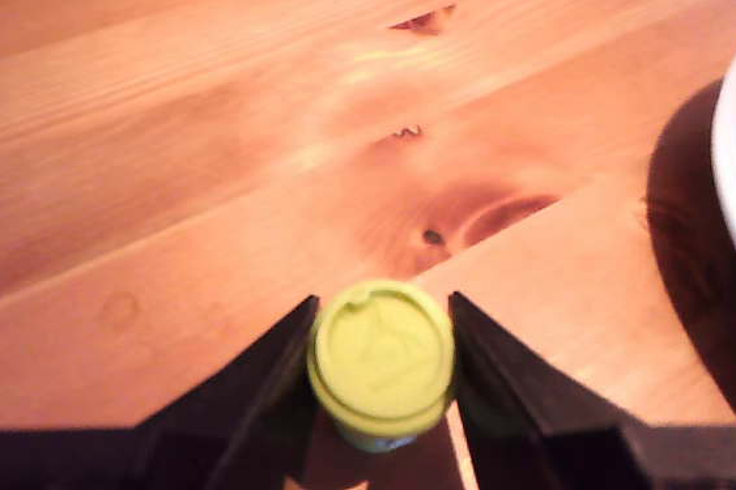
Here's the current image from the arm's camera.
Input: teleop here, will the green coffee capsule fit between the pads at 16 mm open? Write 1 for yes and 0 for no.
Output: 0
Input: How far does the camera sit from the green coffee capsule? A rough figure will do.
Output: 108 mm.
